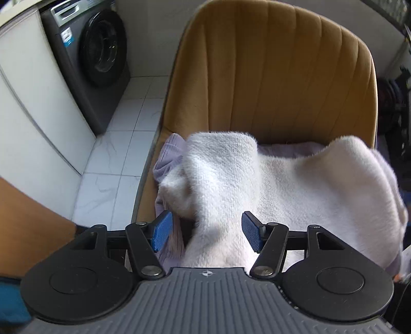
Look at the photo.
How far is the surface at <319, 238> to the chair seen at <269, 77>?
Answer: 0.288 metres
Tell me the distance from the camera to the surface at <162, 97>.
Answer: 1.159 metres
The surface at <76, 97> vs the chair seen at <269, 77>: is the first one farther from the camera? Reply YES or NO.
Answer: YES
